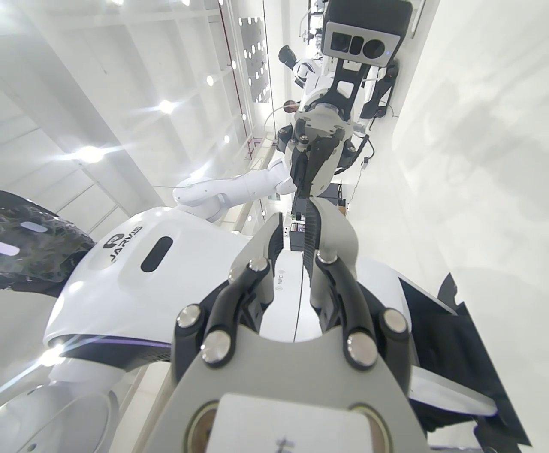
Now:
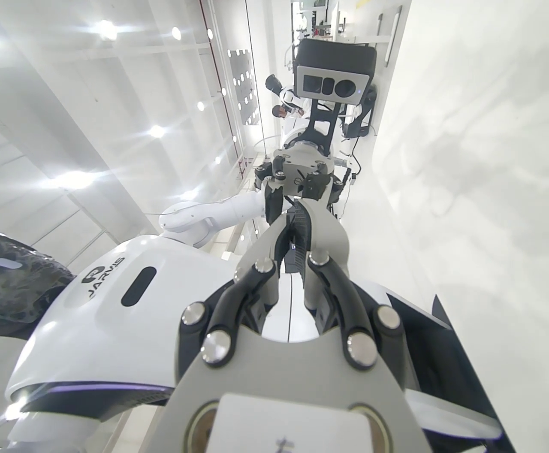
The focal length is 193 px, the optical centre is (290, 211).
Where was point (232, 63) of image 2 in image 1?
[243, 33]
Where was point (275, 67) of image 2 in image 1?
[288, 38]
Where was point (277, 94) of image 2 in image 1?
[290, 68]
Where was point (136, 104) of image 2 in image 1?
[144, 76]
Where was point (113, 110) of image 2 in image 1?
[122, 83]
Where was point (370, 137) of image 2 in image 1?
[387, 118]
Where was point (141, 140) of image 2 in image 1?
[150, 115]
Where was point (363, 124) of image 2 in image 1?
[380, 104]
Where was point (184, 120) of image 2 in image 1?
[193, 95]
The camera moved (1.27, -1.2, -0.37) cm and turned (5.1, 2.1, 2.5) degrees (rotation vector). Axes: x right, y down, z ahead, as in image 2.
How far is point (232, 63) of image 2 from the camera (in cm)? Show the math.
Same point in image 1: (243, 33)
Lens distortion: small
Corrected for the turn = (243, 33) rotated by (-5.1, -2.1, -2.5) degrees = (232, 63)
Disparity in x = 232 - 232 = 0 px, too small to triangulate
Depth by eye ≈ 586.3 cm
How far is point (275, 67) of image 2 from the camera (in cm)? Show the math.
Same point in image 1: (288, 38)
Lens distortion: small
Corrected for the turn = (288, 38) rotated by (-5.1, -2.1, -2.5) degrees = (275, 67)
Disparity in x = 275 - 275 = 0 px, too small to triangulate
Depth by eye ≈ 574.2 cm
